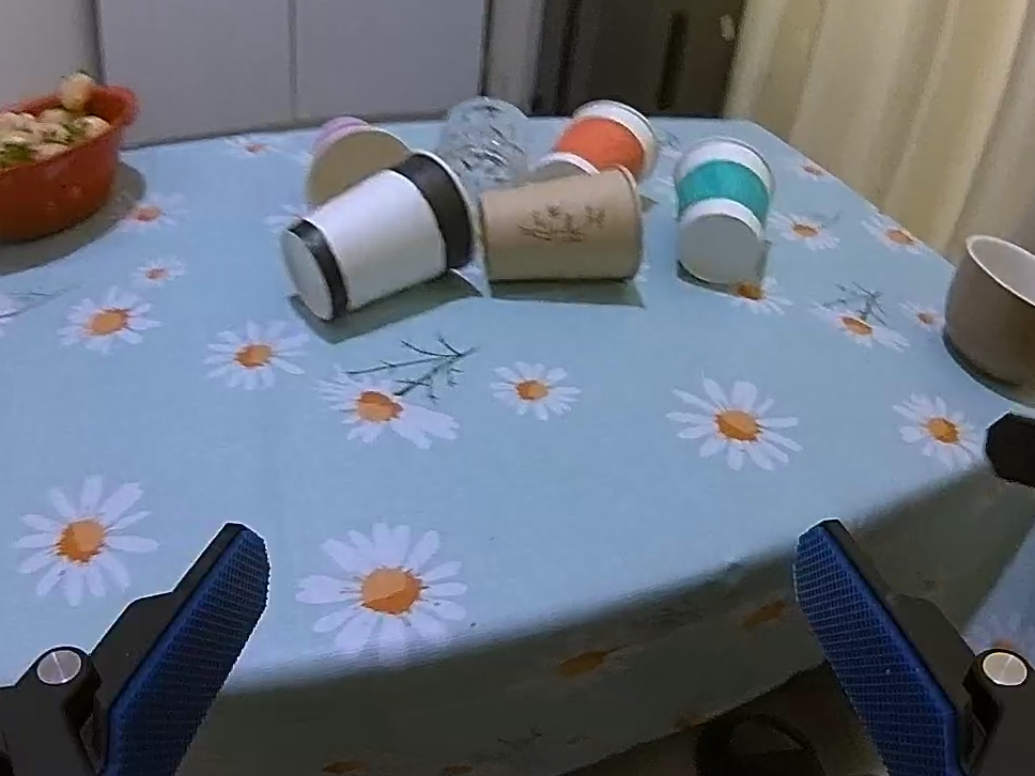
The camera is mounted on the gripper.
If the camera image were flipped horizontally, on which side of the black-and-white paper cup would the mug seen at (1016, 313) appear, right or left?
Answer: left
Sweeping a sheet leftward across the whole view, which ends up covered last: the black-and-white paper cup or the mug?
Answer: the black-and-white paper cup
